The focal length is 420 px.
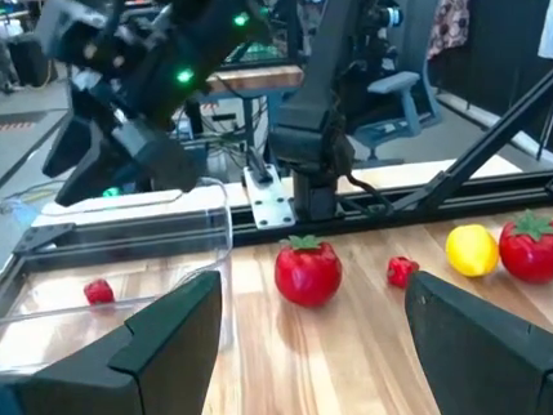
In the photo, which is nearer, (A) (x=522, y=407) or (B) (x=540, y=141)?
(A) (x=522, y=407)

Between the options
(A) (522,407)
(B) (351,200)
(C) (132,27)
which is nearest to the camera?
(A) (522,407)

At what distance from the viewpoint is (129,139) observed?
265 mm

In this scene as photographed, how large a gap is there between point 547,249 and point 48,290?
0.524m

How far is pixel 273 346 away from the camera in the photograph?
376 mm

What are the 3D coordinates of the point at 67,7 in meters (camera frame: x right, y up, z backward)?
(-0.125, 0.120, -0.252)

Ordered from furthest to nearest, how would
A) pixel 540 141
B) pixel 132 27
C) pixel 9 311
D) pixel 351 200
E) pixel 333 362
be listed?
pixel 540 141 → pixel 351 200 → pixel 9 311 → pixel 333 362 → pixel 132 27

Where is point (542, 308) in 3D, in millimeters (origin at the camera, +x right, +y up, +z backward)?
(257, -98, -396)

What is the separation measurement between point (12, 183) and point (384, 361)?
3.027 metres

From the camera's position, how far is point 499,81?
10.386 ft

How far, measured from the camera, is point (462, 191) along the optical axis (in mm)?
567

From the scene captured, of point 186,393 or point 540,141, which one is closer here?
point 186,393

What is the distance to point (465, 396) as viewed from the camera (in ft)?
0.254

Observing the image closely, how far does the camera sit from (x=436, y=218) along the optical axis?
0.538 m

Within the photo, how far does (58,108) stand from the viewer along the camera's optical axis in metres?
4.224

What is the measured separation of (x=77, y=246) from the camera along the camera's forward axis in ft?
1.689

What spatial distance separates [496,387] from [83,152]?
32.1 centimetres

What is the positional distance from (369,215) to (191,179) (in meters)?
0.295

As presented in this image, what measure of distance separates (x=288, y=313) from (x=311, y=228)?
0.138 metres

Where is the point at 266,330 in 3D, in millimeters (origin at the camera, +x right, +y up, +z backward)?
(-10, -117, -394)

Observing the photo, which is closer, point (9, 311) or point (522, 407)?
point (522, 407)

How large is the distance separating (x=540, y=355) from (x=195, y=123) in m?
2.590

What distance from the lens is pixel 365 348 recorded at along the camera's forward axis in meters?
0.368
